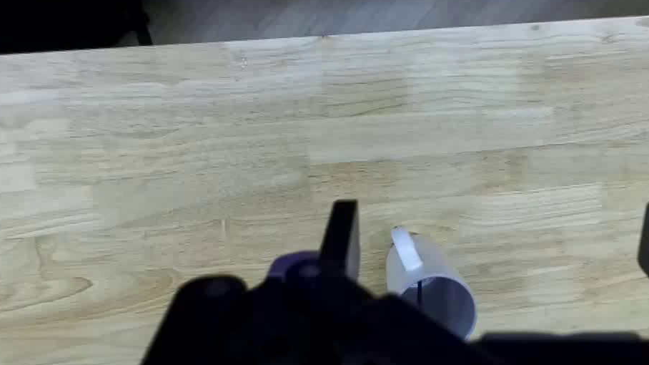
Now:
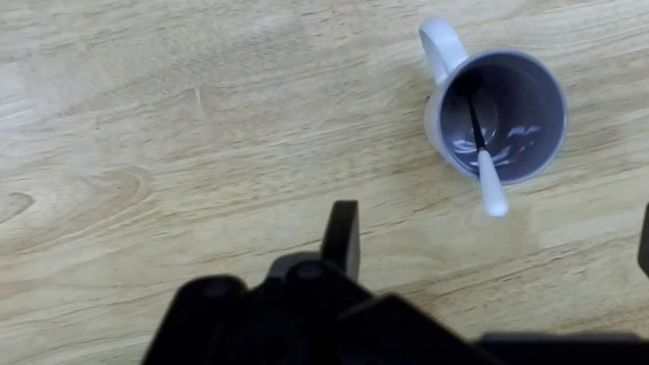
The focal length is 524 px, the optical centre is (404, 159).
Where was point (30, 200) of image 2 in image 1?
[89, 283]
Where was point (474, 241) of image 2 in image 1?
hidden
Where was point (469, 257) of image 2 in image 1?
hidden
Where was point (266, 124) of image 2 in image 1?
[271, 249]
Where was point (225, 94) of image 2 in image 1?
[243, 225]
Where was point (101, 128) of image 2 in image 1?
[148, 239]
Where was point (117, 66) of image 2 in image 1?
[165, 197]
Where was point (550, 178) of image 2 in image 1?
hidden
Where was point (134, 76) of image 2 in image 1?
[176, 206]
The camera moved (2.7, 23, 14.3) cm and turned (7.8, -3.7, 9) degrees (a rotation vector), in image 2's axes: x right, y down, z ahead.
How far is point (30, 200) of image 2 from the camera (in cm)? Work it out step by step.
Match in image 1: (89, 283)
Lens distortion: small
Without the rotation = (89, 283) rotated by (-7.8, 3.7, -9) degrees = (148, 402)
Parallax in y = 402 − 200 = 202 px
Pixels from centre = 402 − 159 = 243 px
Depth = (focal length × move down − pixels from centre × move ahead) ÷ parallax = (524 × 23 − 243 × 14.3) ÷ 202 = (12052 − 3474.9) ÷ 202 = 8577.1 ÷ 202 = 42.5 cm
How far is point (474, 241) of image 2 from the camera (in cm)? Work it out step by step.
Match in image 1: hidden, so can't triangulate
Depth ≈ 46.0 cm
